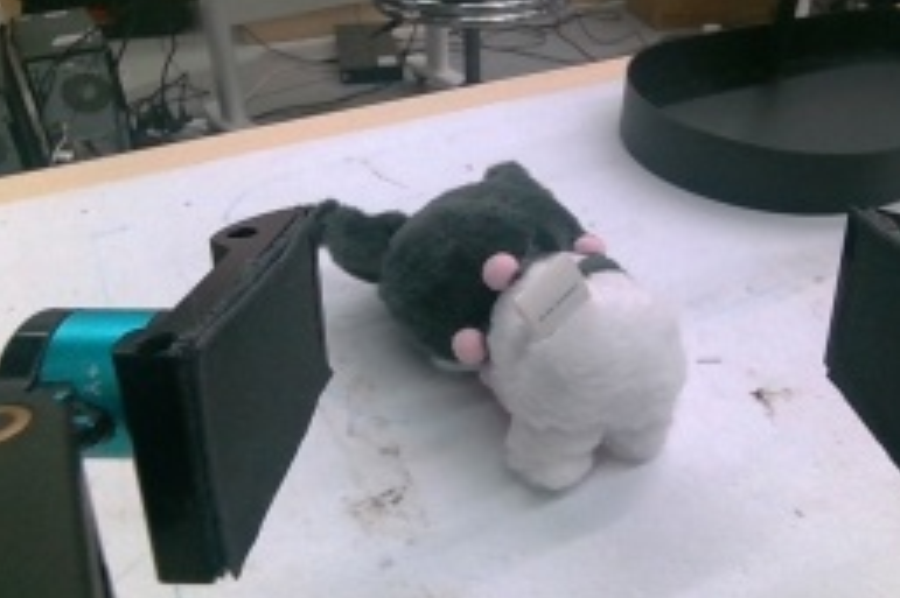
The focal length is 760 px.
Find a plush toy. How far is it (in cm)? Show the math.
Pixel: (502, 292)
Opposite edges: (432, 203), (651, 457)
Size in the image = √((651 - 432)² + (457 - 203)²) = 335 px
Real size ≈ 9.7 cm
Depth = focal length · real size / size in the image = 760 · 9.7 / 335 = 22.0 cm
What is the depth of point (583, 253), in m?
0.223
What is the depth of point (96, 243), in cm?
30.7
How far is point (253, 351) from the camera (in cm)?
8.5
